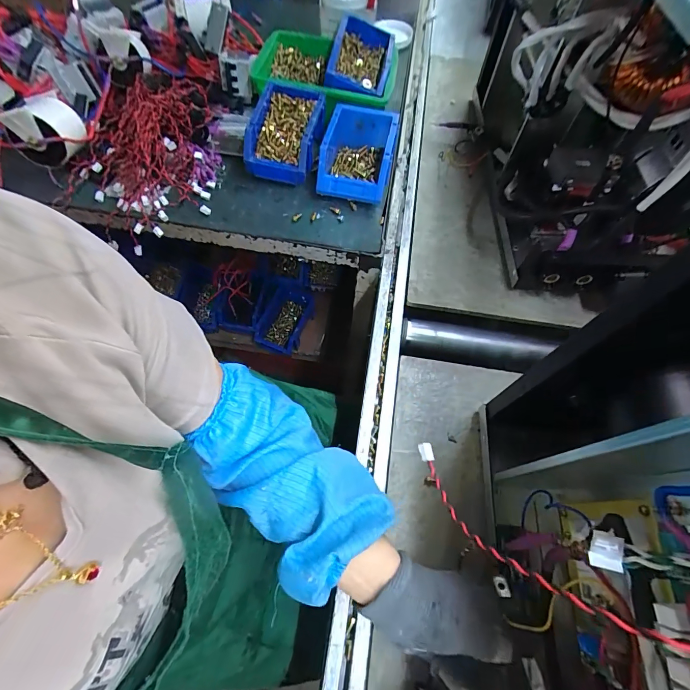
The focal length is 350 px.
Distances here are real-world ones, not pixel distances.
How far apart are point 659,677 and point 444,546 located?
190 mm

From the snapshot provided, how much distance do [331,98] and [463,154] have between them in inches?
12.07

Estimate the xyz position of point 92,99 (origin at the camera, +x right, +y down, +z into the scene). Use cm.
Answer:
(-43.7, -42.4, 61.4)

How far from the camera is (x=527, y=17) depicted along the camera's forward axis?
0.529m

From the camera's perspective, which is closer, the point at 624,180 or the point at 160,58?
the point at 624,180

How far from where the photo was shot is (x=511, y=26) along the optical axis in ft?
2.258

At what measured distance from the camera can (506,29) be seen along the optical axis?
0.710 m

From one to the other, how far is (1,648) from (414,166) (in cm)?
77.2

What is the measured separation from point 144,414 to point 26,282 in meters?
0.090

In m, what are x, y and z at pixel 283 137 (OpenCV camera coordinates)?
(-0.099, -0.336, 0.573)

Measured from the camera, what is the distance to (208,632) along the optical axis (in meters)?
0.400

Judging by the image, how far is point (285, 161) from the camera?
570 millimetres

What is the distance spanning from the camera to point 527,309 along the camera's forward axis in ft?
1.768

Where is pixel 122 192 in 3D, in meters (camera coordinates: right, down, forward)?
(-0.353, -0.242, 0.563)

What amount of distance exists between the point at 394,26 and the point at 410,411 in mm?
967

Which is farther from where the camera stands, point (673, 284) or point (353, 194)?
point (353, 194)

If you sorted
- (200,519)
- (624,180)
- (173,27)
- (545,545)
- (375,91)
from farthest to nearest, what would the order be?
(173,27) → (375,91) → (624,180) → (545,545) → (200,519)

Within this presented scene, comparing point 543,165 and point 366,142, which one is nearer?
point 543,165

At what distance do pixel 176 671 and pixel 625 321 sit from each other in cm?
54.1

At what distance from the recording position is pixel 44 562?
0.177m

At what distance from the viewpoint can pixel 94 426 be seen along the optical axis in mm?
191

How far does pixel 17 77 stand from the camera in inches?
21.86

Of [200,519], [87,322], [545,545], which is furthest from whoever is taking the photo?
[545,545]
